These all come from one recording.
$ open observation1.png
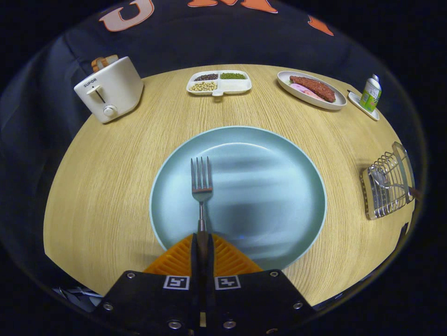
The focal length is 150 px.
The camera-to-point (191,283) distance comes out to 5.7 cm.
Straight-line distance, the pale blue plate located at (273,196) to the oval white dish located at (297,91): 27.1 cm.
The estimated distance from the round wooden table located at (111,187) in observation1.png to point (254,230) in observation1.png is 22.8 cm.
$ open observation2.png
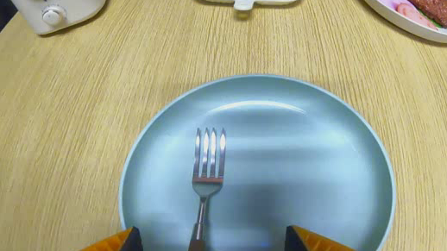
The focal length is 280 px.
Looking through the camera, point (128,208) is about 19.2 cm away.
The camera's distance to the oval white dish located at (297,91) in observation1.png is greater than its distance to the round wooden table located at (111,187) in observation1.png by 6.9 cm.
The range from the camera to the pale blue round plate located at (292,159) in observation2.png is 21.9 cm.
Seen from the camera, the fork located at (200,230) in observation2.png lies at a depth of 18.4 cm.
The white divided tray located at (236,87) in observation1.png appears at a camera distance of 30.5 cm.
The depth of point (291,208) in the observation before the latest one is 16.5 cm.
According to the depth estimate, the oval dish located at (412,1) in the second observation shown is 29.7 cm from the camera.
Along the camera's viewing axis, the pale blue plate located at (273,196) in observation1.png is 17.5 cm out.
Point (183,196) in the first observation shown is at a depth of 17.8 cm.
